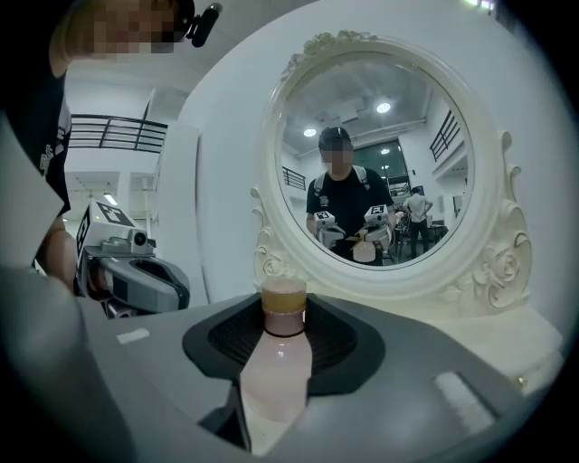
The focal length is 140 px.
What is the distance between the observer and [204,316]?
0.180 ft

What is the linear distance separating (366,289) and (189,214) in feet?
3.302

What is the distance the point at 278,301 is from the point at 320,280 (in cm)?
21.4

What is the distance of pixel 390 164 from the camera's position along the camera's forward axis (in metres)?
0.220

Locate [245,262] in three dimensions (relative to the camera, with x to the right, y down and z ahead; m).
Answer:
(-0.165, 0.129, 0.499)

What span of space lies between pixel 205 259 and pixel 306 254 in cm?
78.2

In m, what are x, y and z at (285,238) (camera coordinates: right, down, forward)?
(-0.008, 0.022, 0.322)

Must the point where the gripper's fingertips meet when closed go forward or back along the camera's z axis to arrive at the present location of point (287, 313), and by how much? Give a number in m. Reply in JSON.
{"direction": "back", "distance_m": 0.024}

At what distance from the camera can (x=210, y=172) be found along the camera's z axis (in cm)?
68.7

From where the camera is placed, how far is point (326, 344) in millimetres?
66

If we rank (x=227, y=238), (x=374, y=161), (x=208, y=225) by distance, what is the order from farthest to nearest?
(x=208, y=225) > (x=227, y=238) > (x=374, y=161)

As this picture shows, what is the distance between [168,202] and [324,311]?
100.8cm

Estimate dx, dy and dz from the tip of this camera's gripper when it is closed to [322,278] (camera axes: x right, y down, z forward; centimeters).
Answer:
(7.7, 5.0, 16.5)

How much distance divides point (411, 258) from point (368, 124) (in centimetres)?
29.0

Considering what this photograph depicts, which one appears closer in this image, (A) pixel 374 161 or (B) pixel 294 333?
(B) pixel 294 333

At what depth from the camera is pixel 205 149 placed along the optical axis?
745mm

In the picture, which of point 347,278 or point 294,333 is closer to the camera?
point 294,333

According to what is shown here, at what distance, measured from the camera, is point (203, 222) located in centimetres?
78.1

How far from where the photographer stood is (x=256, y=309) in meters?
0.086

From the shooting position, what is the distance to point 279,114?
0.338 m

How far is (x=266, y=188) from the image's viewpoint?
35.4 cm

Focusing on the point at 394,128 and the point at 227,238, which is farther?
the point at 227,238

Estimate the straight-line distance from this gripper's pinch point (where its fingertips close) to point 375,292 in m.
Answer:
0.204

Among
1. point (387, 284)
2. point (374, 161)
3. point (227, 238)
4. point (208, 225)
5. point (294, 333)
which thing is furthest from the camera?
point (208, 225)

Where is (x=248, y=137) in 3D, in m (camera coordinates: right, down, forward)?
(-0.150, -0.335, 0.439)

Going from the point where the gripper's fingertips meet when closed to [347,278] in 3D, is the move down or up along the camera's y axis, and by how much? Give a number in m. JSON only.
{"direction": "down", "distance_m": 0.043}

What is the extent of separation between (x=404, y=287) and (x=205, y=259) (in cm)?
96.4
